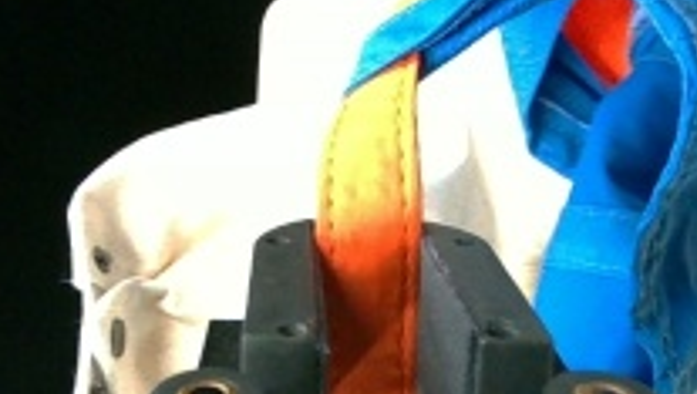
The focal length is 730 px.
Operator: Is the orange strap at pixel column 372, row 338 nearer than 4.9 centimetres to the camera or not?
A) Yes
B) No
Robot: B
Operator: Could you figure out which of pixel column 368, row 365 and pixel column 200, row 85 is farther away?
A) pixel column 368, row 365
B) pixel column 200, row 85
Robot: B
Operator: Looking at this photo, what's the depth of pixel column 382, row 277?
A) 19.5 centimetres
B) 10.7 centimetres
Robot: B
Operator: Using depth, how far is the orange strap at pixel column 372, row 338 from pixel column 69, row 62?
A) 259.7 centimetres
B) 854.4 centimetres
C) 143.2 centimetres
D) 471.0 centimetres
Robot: C
